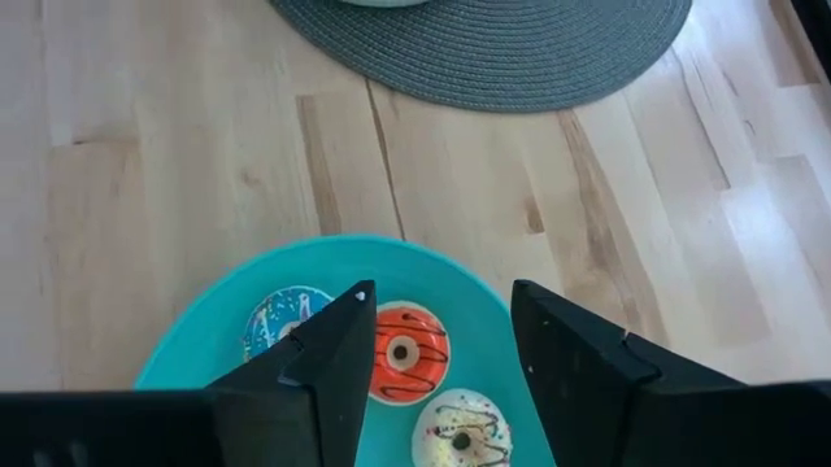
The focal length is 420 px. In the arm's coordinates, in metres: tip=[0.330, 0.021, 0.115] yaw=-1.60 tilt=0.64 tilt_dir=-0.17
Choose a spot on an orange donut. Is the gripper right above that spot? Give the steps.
Orange donut: at (410, 335)
Where the gripper would land: (413, 326)
Error right in the picture ≈ -0.001 m
Error up in the picture ≈ -0.004 m
Picture right, in the arm's axes = (cos(yaw), sin(yaw)) = (cos(-1.60), sin(-1.60)) = (-0.029, -1.000)
Picture up, in the arm's axes = (-sin(yaw), cos(yaw)) = (1.000, -0.029)
Move = error right × picture right + error up × picture up = -0.001 × (-0.029, -1.000) + (-0.004) × (1.000, -0.029) = (-0.004, 0.001) m
New position = tip + move = (0.330, 0.021) + (-0.004, 0.001) = (0.326, 0.022) m
Distance to move = √((-0.004)² + 0.001²) = 0.004 m
Lined up (within 0.02 m)? 0.004 < 0.02, so yes
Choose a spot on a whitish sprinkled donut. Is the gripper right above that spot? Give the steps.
Whitish sprinkled donut: at (462, 432)
Where the gripper would land: (413, 326)
Error right in the picture ≈ 0.025 m
Error up in the picture ≈ -0.049 m
Picture right, in the arm's axes = (cos(yaw), sin(yaw)) = (cos(-1.60), sin(-1.60)) = (-0.029, -1.000)
Picture up, in the arm's axes = (-sin(yaw), cos(yaw)) = (1.000, -0.029)
Move = error right × picture right + error up × picture up = 0.025 × (-0.029, -1.000) + (-0.049) × (1.000, -0.029) = (-0.050, -0.024) m
New position = tip + move = (0.330, 0.021) + (-0.050, -0.024) = (0.280, -0.003) m
Distance to move = √((-0.050)² + (-0.024)²) = 0.055 m
Lined up (within 0.02 m)? 0.055 ≥ 0.02, so no
